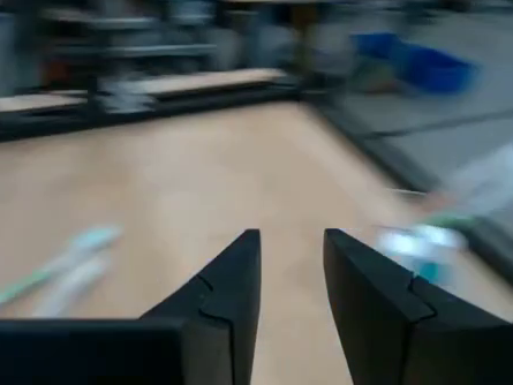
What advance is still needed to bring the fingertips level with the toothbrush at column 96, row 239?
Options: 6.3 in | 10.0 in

10.0 in

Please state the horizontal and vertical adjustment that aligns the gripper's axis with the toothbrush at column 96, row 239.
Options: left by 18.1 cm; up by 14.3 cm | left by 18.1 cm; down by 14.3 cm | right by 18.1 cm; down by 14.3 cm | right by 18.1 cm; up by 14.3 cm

left by 18.1 cm; down by 14.3 cm

